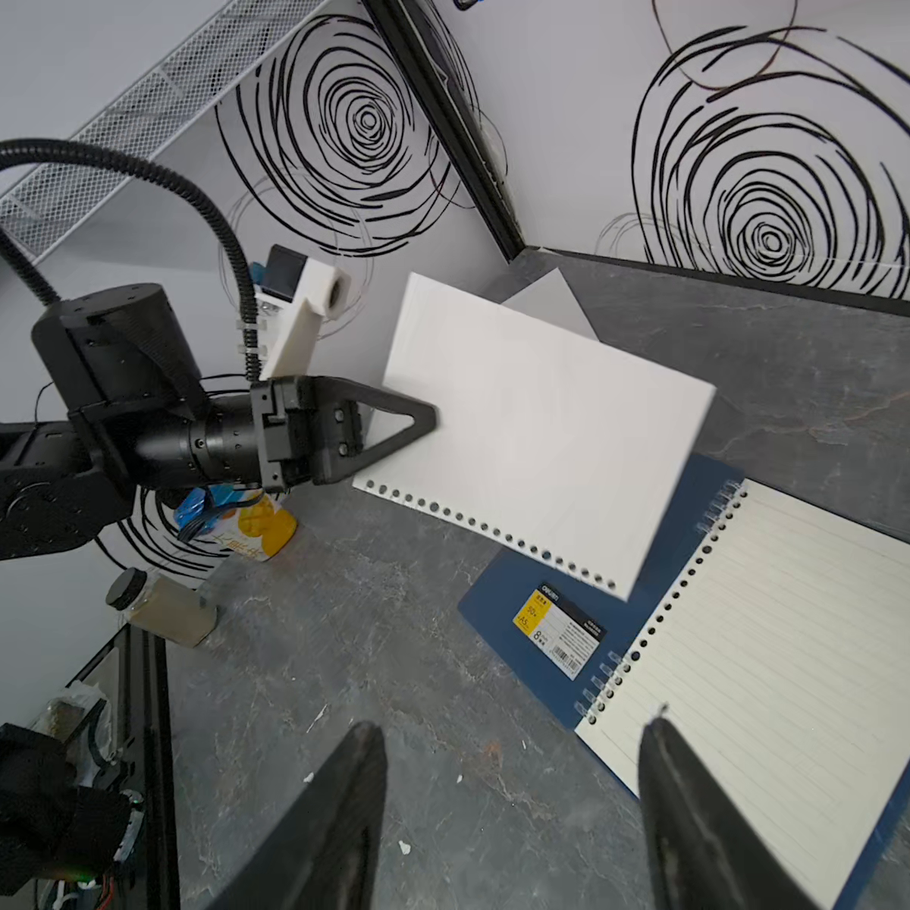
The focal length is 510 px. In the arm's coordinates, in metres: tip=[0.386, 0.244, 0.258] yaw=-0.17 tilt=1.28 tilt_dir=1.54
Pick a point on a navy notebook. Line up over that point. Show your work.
Navy notebook: at (801, 636)
Where the gripper would land: (728, 903)
Gap right in the picture ≈ 0.074 m
Gap up in the picture ≈ 0.110 m
Picture right, in the arm's axes = (cos(yaw), sin(yaw)) = (cos(-0.17), sin(-0.17)) = (0.986, -0.169)
Picture up, in the arm's axes = (-sin(yaw), cos(yaw)) = (0.169, 0.986)
Move = gap right × picture right + gap up × picture up = 0.074 × (0.986, -0.169) + 0.110 × (0.169, 0.986) = (0.092, 0.096) m
Goal = tip + move = (0.386, 0.244) + (0.092, 0.096) = (0.478, 0.340) m
Distance to move = √(0.092² + 0.096²) = 0.133 m
Already lined up (within 0.02 m)? 0.133 ≥ 0.02, so no
